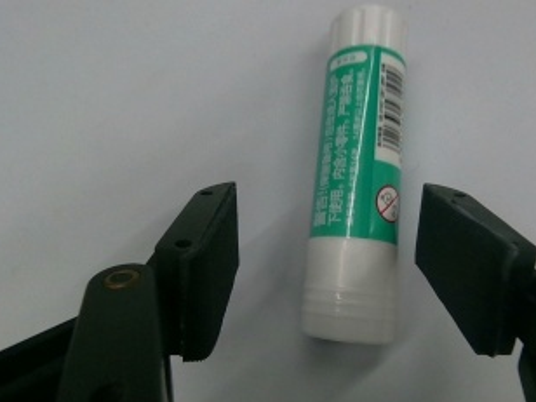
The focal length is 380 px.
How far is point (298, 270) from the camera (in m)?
0.119
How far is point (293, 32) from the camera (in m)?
0.137
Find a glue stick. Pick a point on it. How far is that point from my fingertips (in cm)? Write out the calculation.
Where the fingertips would meet: pixel (338, 215), depth ≈ 11.2 cm
Glue stick: pixel (348, 300), depth ≈ 9.5 cm
Ahead = object depth − fingertip depth = 9.5 − 11.2 = -1.7 cm
Right of the fingertips ≈ 0.1 cm
Down from the fingertips ≈ 2.1 cm
Straight-line distance = √(ahead² + right² + down²) = √((-1.7)² + 0.1² + 2.1²) = 2.7 cm
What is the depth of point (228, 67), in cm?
13.4
